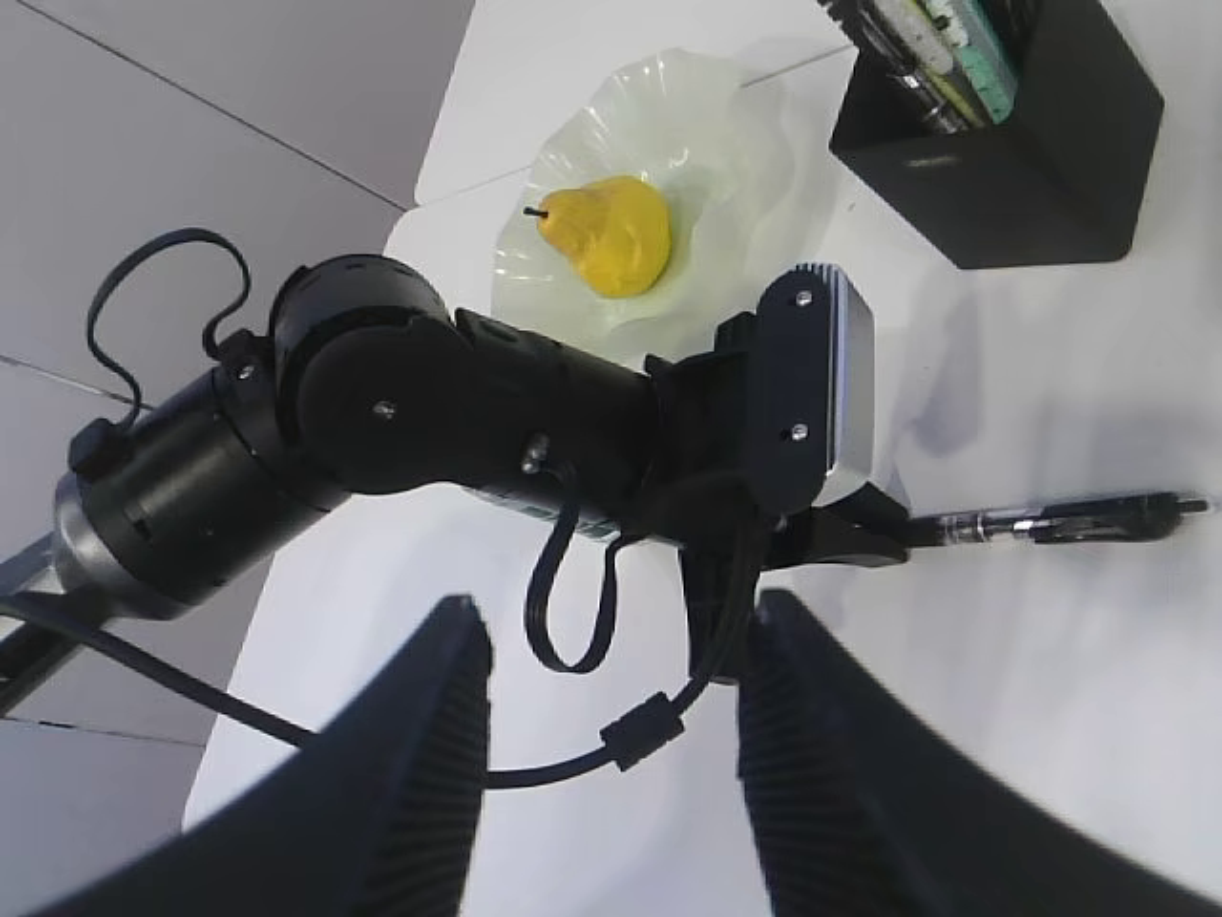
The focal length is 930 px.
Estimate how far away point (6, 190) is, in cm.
113.5
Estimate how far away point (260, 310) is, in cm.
133.0
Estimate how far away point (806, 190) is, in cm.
51.9
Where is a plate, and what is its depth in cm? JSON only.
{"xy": [726, 134], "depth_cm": 55.7}
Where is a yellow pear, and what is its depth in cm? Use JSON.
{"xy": [608, 234], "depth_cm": 55.0}
